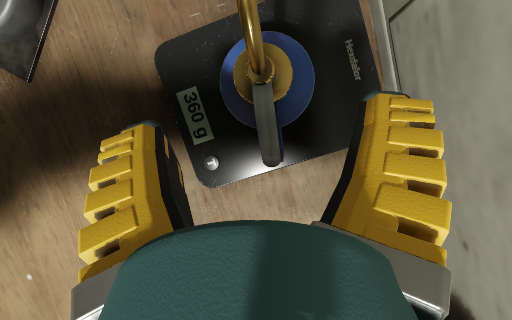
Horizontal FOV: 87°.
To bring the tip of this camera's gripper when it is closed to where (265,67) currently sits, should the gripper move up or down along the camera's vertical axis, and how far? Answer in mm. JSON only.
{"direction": "up", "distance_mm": 46}

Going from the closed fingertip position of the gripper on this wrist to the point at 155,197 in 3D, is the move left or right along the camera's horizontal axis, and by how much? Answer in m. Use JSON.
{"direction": "left", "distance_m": 0.033}

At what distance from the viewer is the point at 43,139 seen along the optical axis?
13.41 inches

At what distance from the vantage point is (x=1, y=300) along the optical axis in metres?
0.39

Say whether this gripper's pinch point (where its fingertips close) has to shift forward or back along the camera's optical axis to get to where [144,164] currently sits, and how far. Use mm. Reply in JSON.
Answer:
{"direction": "back", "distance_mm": 25}

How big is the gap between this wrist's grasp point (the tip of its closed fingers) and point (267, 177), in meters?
0.20

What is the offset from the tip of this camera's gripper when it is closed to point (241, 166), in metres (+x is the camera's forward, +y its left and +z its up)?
(0.184, 0.018, -0.014)

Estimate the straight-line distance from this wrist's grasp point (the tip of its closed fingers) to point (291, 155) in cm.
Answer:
18.0

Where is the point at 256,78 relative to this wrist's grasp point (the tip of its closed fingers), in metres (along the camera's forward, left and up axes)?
(0.040, 0.002, 0.041)

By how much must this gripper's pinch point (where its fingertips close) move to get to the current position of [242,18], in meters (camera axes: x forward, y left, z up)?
(0.005, 0.008, 0.058)

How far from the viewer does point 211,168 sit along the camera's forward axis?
303 millimetres

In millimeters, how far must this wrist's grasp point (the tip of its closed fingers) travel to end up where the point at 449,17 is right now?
157

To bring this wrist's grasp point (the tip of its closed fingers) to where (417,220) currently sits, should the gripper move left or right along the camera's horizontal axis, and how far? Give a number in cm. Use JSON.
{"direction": "right", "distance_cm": 3.4}

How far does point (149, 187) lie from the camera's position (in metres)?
0.09

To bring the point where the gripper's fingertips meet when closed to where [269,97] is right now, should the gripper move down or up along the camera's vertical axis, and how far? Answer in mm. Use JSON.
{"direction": "up", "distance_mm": 31}

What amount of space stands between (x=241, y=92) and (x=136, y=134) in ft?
0.29

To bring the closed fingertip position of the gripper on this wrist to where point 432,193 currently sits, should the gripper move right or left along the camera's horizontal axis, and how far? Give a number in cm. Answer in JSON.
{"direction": "right", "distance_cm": 4.4}

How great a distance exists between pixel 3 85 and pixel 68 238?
0.21 meters

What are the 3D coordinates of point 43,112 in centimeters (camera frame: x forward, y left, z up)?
(33.4, 26.5, 5.9)

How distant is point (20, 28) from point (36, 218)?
9.31 inches
